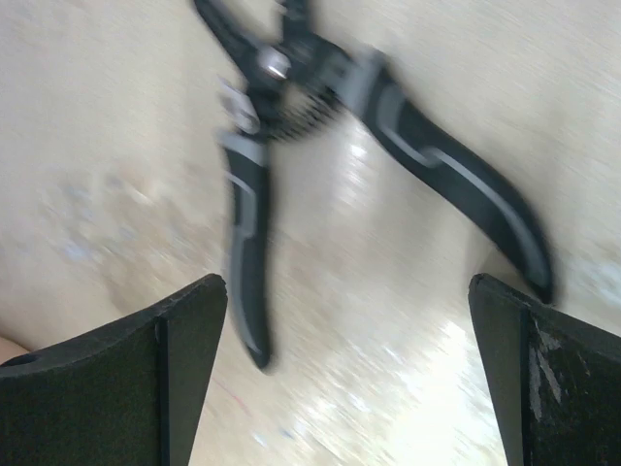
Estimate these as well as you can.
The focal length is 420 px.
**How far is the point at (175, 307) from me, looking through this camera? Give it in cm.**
11.3

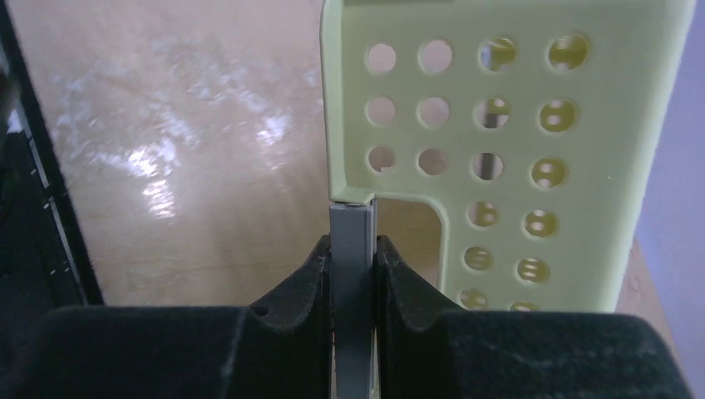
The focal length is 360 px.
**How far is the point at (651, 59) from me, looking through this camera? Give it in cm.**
8.1

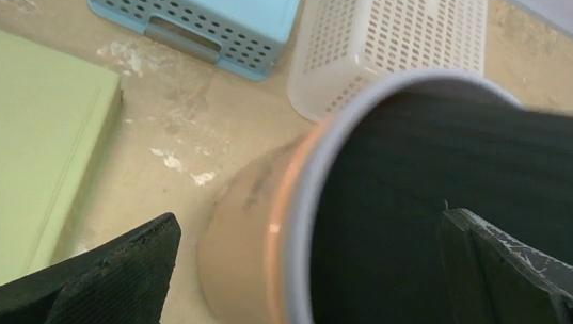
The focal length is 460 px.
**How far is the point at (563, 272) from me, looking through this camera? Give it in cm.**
8.8

